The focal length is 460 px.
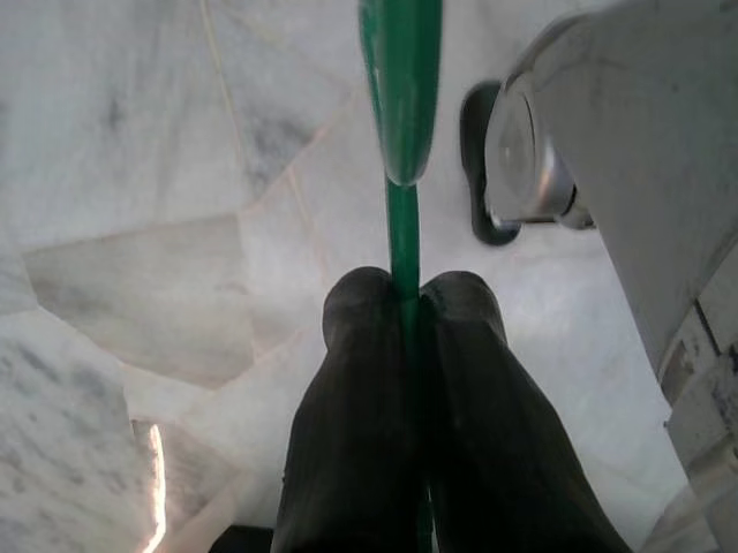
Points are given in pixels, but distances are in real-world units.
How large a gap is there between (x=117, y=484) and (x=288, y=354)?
40.7 centimetres

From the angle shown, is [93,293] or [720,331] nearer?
[720,331]

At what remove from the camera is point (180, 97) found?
563mm

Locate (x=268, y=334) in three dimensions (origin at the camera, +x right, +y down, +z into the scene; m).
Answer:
(-0.148, 0.077, 0.641)

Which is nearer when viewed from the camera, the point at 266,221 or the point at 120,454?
the point at 266,221

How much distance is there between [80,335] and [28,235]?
15.8cm

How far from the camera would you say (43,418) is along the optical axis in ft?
2.416

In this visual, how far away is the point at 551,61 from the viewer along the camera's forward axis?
0.198 meters

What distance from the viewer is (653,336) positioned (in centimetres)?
13.6

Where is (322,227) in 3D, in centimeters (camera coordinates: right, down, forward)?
(-6.6, -6.5, 58.7)

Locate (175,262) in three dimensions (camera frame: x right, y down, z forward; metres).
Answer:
(-0.269, -0.023, 0.622)

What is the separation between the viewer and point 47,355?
2.283 feet

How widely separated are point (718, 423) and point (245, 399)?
64.7 centimetres

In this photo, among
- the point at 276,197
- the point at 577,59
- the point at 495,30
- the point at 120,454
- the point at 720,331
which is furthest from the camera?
the point at 120,454

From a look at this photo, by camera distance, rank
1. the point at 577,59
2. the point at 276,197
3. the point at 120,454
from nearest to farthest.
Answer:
the point at 577,59 → the point at 276,197 → the point at 120,454

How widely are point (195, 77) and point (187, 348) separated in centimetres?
36.5

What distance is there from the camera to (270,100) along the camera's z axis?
0.554 metres

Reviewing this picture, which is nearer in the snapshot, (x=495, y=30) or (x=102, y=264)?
(x=495, y=30)

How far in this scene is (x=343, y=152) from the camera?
559mm

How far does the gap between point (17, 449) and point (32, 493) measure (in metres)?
0.088

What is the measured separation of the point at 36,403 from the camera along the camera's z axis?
727mm

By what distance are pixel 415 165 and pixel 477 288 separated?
30 mm

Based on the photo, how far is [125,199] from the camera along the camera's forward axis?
23.81 inches
